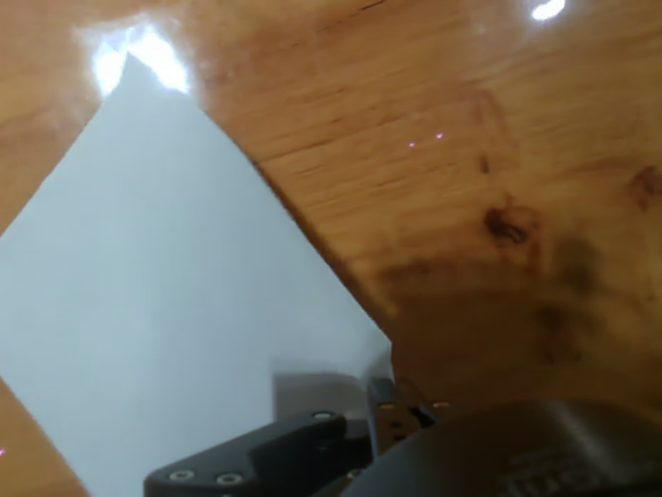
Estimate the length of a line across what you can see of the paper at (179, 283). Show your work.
Real span ≈ 21.0 cm
Opposite edges: (26, 406), (279, 204)
Span in the image = sqrt((279 - 26)^2 + (406 - 204)^2) = 324 px
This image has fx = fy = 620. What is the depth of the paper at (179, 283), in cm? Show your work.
Distance = focal length * real span / span in the image = 620 * 21.0 / 324 = 40.2 cm
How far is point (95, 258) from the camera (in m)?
0.389
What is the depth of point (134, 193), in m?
0.389
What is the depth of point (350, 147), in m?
0.420
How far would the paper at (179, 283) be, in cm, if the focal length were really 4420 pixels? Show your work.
Distance = focal length * real span / span in the image = 4420 * 21.0 / 324 = 286.5 cm
